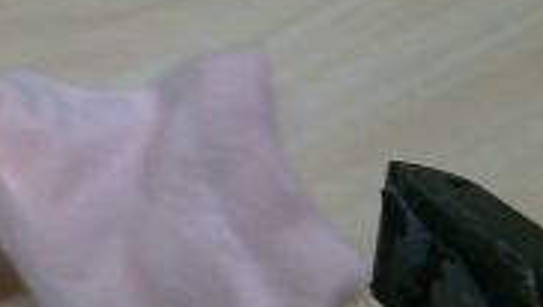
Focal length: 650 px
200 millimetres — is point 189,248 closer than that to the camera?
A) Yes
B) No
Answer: A
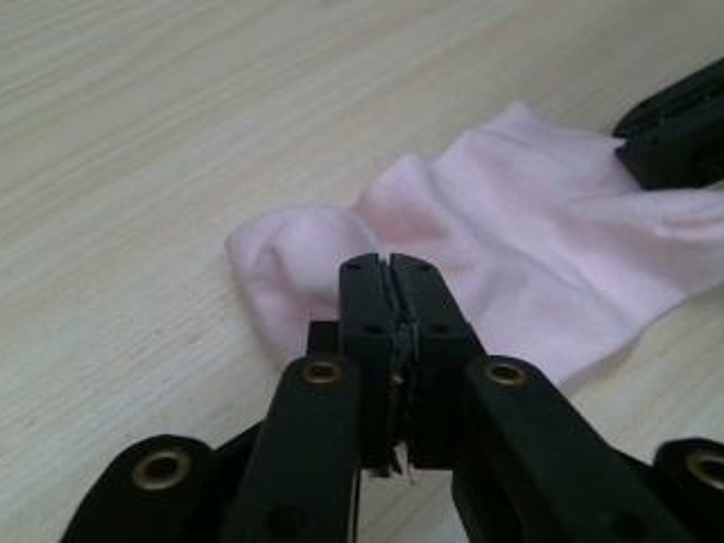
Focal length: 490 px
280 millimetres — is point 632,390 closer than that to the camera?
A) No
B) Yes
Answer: B
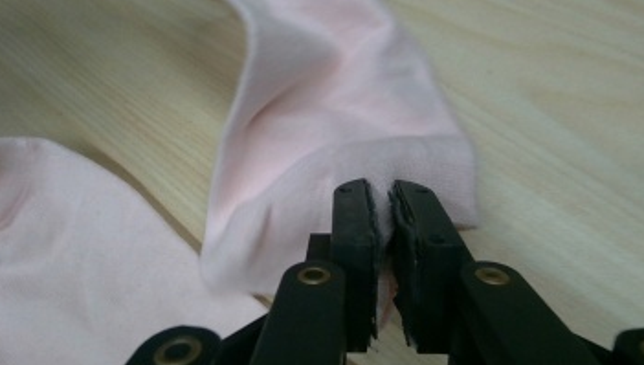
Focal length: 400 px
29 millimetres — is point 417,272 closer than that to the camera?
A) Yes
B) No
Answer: B
